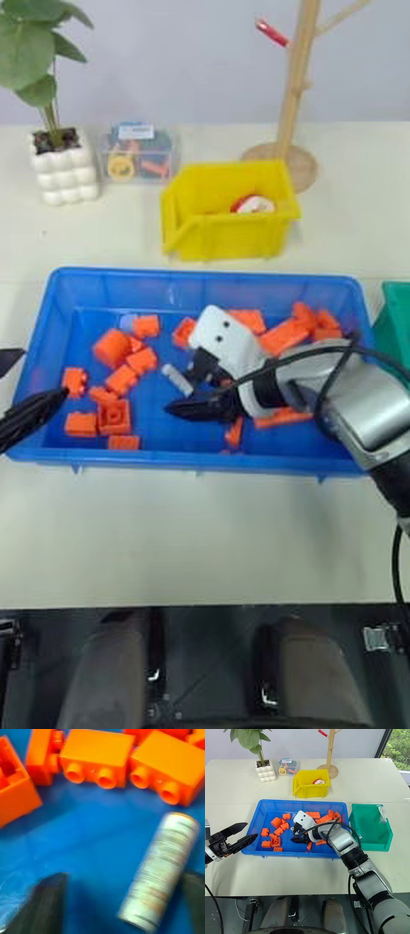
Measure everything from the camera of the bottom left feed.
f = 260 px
- the battery near (158, 872) depth (from camera): 10 centimeters
